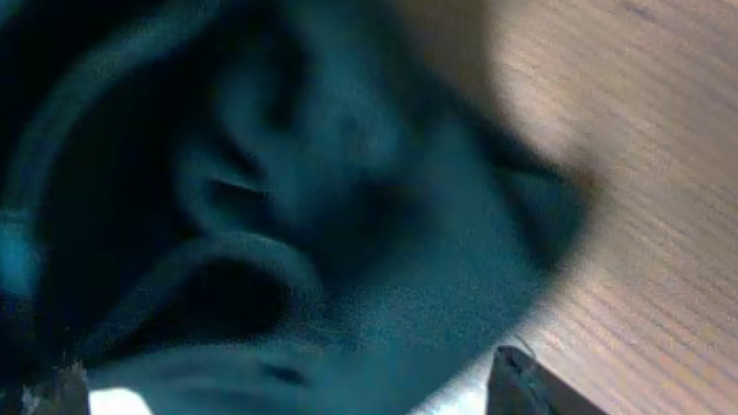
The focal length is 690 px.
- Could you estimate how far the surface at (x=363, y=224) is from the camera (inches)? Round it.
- roughly 8 inches
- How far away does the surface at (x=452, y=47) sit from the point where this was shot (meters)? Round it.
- roughly 0.24 meters
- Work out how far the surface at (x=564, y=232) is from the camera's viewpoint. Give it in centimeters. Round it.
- roughly 22 centimeters
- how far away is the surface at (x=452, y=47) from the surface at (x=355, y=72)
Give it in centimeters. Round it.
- roughly 5 centimeters
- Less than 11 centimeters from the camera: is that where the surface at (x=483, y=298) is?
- no
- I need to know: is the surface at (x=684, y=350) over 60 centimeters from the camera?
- no
